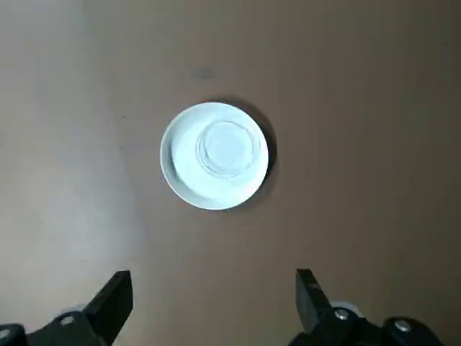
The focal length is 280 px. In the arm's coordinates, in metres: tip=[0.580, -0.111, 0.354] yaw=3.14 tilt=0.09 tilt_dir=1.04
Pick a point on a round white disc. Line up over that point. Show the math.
Round white disc: at (214, 155)
Spot straight below the gripper: (236, 167)
Offset right in the picture ≈ -0.038 m
Offset up in the picture ≈ 0.022 m
Picture right, in the arm's axes = (cos(yaw), sin(yaw)) = (cos(3.14), sin(3.14)) = (-1.000, 0.002)
Picture up, in the arm's axes = (-sin(yaw), cos(yaw)) = (-0.002, -1.000)
Move = offset right · picture right + offset up · picture up = -0.038 · (-1.000, 0.002) + 0.022 · (-0.002, -1.000) = (0.038, -0.022) m
Target = tip + move = (0.580, -0.111) + (0.038, -0.022) = (0.618, -0.133) m
Distance to move = √(0.038² + (-0.022)²) = 0.044 m
Already lined up (within 0.02 m)? 0.044 ≥ 0.02, so no
